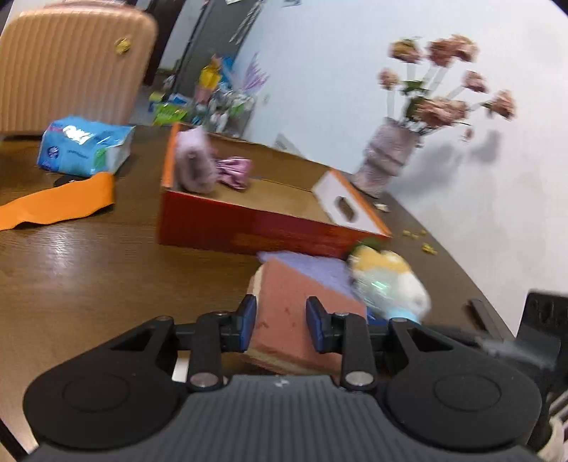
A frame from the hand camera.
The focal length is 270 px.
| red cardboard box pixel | (249, 227) |
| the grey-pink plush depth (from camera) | 34 cm. |
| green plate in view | No. |
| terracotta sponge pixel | (284, 320) |
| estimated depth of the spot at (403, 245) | 60 cm. |
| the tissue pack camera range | 27 cm. |
